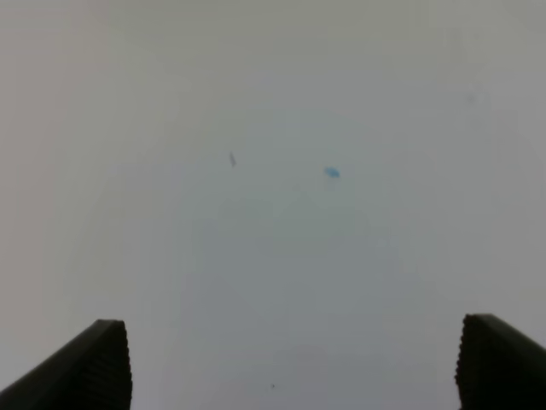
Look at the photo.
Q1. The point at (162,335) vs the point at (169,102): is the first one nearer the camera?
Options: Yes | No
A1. Yes

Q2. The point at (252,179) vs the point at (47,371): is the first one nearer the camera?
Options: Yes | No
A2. No

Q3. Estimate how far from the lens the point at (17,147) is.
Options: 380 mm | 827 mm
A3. 380 mm

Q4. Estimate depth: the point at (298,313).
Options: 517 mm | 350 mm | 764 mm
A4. 350 mm

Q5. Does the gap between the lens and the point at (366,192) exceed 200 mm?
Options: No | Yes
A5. Yes

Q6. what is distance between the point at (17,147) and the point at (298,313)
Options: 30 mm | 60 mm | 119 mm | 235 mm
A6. 235 mm

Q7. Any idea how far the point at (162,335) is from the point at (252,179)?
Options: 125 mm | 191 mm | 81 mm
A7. 125 mm

